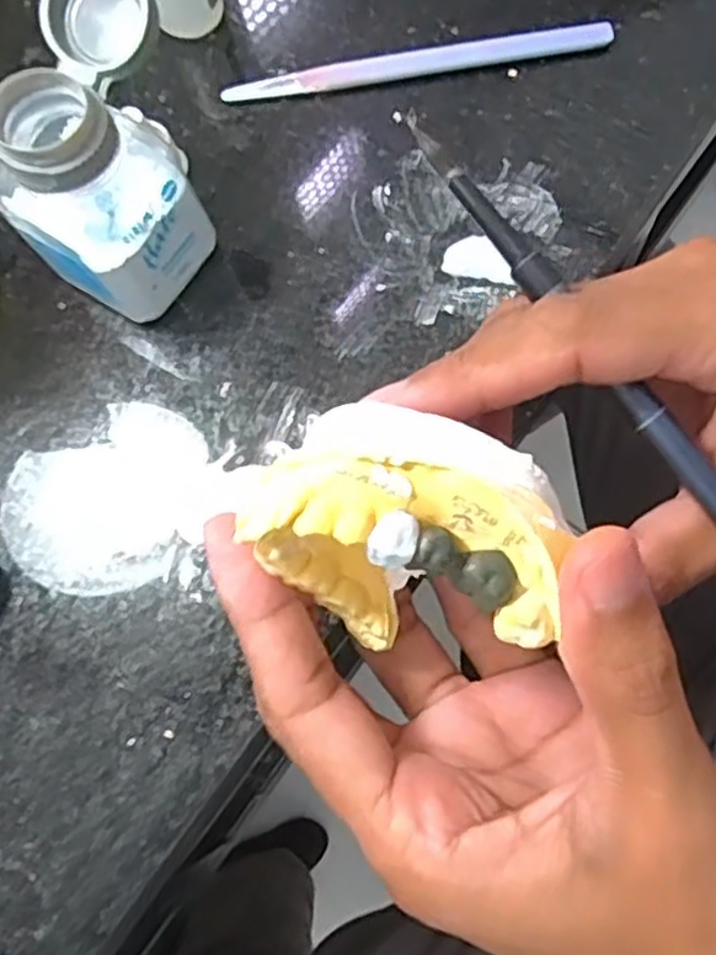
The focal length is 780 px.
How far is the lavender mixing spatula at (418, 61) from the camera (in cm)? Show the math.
Edge pixels: (221, 95), (615, 33)
Physical size ≈ 14.3 cm
Size in the image = √((615 − 221)² + (95 − 33)²) = 399 px
Depth = focal length × physical size / size in the image = 780 × 14.3 / 399 = 28.0 cm
